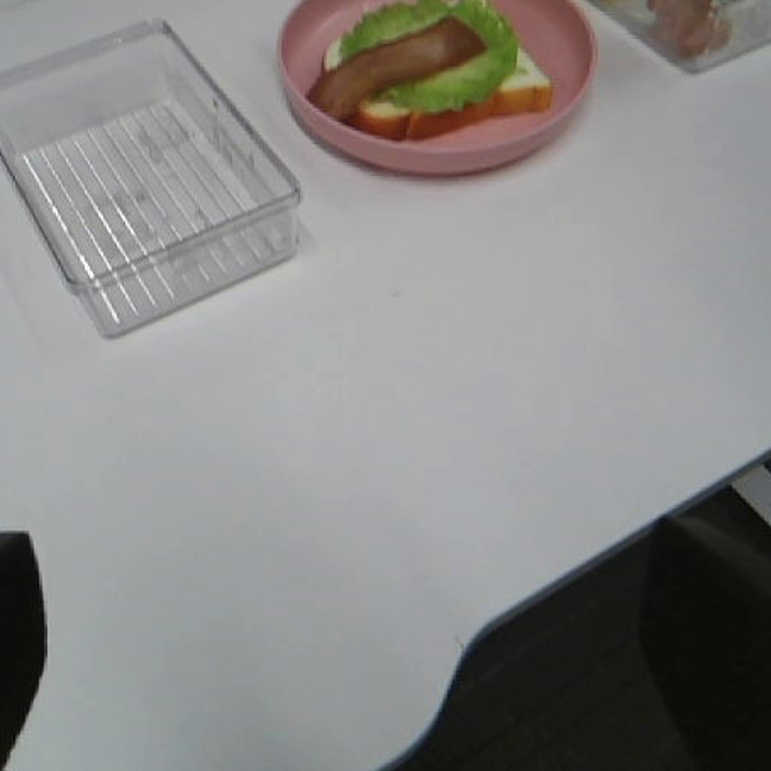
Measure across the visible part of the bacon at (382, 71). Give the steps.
Actual size: about 11.5 cm
Edges: (314, 104), (470, 29)
Size in the image = sqrt((470 - 314)^2 + (104 - 29)^2) = 173 px
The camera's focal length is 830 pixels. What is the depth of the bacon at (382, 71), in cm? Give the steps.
Depth = focal length * actual size / size in the image = 830 * 11.5 / 173 = 55.2 cm
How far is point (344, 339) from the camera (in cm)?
44.6
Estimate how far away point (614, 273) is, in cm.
47.0
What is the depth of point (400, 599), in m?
0.36
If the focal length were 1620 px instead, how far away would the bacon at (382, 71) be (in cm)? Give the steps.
Depth = focal length * actual size / size in the image = 1620 * 11.5 / 173 = 107.7 cm
